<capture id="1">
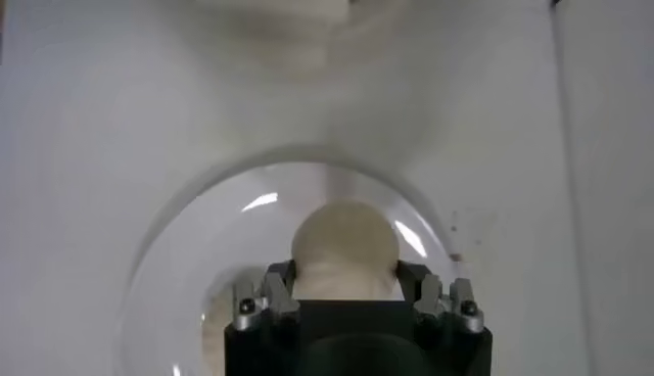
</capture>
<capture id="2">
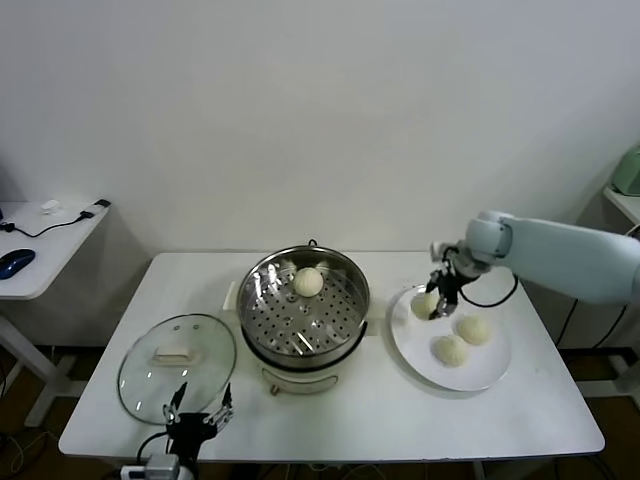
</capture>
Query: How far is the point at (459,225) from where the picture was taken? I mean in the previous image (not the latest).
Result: About 36 cm.
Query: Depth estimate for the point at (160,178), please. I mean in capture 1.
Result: Maybe 32 cm.
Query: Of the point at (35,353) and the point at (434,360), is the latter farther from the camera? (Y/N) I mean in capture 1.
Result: N
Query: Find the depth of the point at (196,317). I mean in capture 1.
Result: Maybe 31 cm.
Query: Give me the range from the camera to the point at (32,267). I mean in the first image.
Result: The depth is 30 cm.
